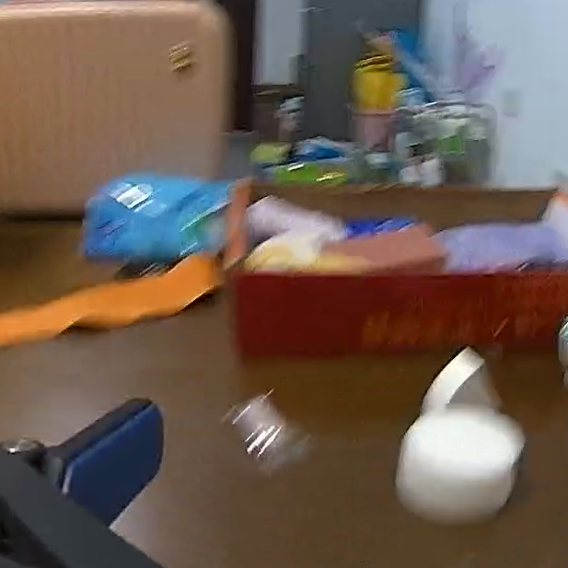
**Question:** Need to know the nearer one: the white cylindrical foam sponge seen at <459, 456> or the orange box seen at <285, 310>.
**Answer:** white cylindrical foam sponge

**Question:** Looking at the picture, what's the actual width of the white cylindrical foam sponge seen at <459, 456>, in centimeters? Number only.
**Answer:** 5.9

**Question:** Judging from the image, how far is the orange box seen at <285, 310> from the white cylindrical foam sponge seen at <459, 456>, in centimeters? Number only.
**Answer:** 17.2

